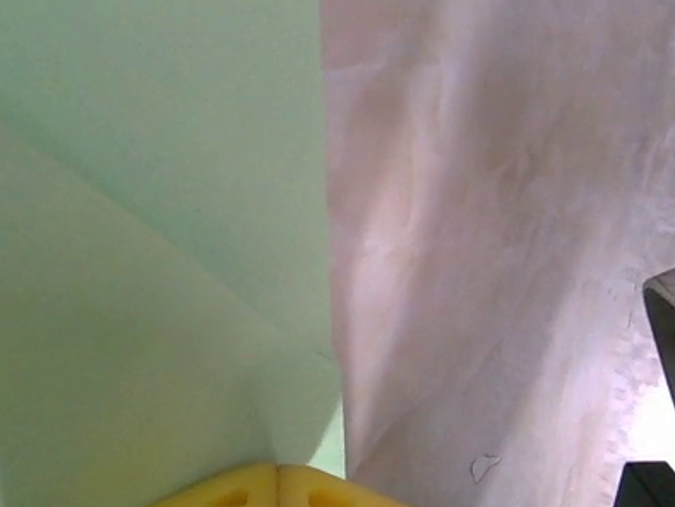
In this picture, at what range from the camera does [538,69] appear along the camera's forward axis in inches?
5.95

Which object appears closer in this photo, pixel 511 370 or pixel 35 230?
pixel 35 230

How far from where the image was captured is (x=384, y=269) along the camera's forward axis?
0.114 meters

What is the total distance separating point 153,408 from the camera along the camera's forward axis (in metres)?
0.077

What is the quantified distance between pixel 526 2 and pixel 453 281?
5.9 cm

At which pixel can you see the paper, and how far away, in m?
(45, 268), 0.064 m

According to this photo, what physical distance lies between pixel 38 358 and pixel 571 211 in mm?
150

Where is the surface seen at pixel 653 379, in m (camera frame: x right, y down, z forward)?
(0.132, 0.053, 0.296)

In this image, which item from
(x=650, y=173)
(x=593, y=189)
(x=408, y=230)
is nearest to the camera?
(x=408, y=230)

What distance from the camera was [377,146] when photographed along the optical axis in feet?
0.350

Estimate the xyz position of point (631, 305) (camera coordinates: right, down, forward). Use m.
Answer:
(0.103, 0.018, 0.248)

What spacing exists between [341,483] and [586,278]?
0.138 metres

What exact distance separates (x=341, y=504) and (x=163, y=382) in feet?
0.084

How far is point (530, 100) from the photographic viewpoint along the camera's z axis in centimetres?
15.0

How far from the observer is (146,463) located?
7.7cm

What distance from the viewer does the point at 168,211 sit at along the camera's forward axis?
75 mm

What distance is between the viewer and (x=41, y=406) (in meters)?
0.066

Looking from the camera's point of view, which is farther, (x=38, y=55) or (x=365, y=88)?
(x=365, y=88)
